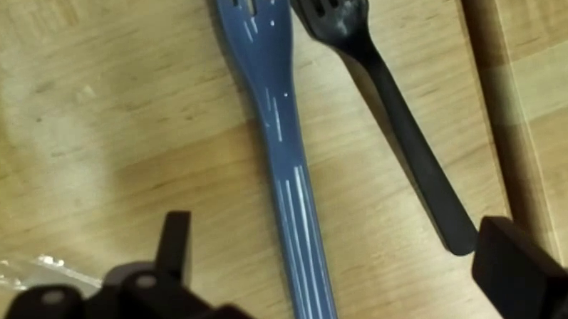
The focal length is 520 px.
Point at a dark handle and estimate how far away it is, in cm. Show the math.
Location: (450, 218)
Opposite edges: (366, 49), (468, 253)
Apparent size = √((468 − 366)² + (253 − 49)²) = 228 px
Physical size ≈ 9.8 cm
Depth = focal length × physical size ÷ apparent size = 520 × 9.8 ÷ 228 = 22.4 cm
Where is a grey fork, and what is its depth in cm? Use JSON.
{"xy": [257, 25], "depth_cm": 18.8}
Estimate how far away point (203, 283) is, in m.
0.213
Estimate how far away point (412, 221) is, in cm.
22.1
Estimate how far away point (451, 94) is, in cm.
21.2
